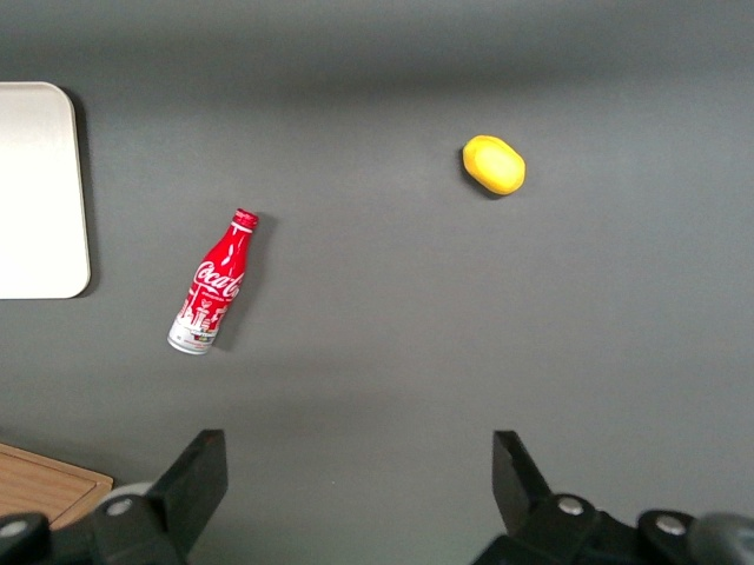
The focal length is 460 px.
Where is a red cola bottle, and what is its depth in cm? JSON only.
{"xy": [216, 286], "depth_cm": 53.8}
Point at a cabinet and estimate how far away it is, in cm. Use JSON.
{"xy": [47, 494], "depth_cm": 57.2}
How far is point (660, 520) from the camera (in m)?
0.090
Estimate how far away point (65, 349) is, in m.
0.608
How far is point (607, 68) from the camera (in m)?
0.553
